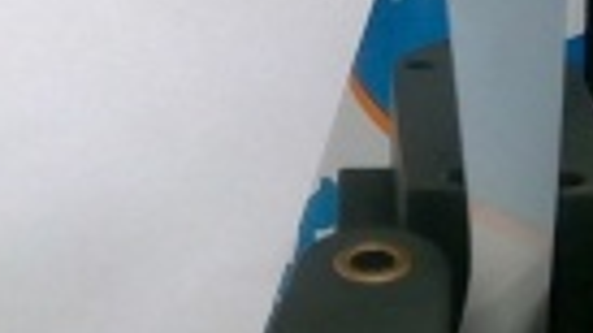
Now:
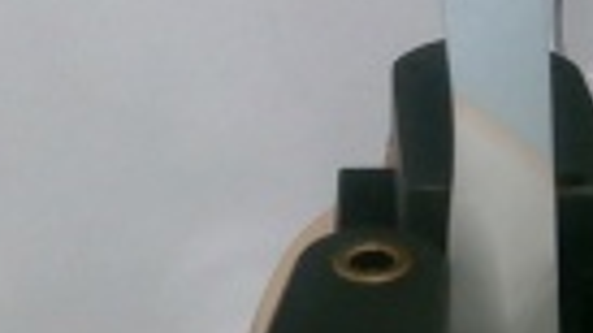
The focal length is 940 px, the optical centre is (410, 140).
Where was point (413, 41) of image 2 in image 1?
hidden
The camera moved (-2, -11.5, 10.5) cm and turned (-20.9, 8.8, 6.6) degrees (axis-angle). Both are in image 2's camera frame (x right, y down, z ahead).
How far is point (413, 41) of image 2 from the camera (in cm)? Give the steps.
Same point in image 1: hidden, so can't triangulate
Depth ≈ 33.7 cm
